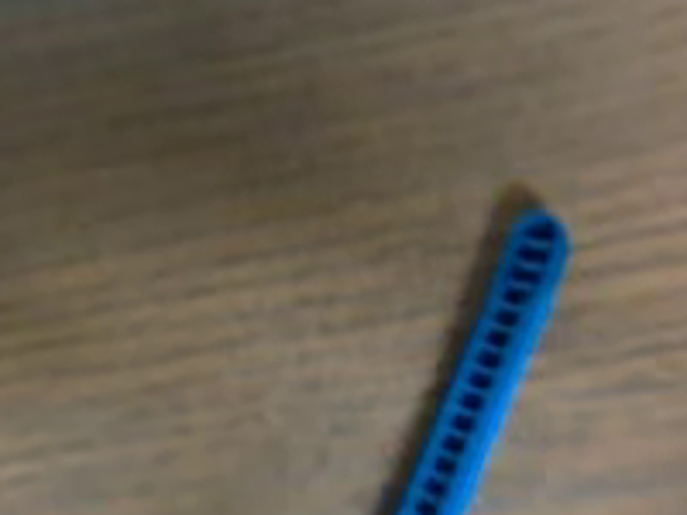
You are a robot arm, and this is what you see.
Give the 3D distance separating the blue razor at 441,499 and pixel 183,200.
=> 3.1 inches
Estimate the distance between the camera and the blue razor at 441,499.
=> 8.6 inches
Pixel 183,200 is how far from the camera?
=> 9.1 inches
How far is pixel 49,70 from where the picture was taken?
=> 9.2 inches
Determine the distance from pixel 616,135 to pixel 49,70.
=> 4.7 inches
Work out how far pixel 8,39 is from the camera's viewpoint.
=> 9.2 inches
